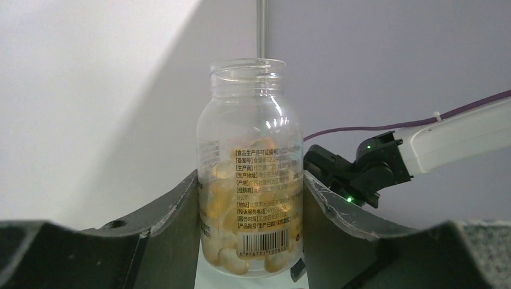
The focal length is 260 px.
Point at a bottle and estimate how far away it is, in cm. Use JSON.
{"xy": [249, 132], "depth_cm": 10.6}
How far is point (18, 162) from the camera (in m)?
0.48
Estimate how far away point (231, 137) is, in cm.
10.7
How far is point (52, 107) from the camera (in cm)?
50.7
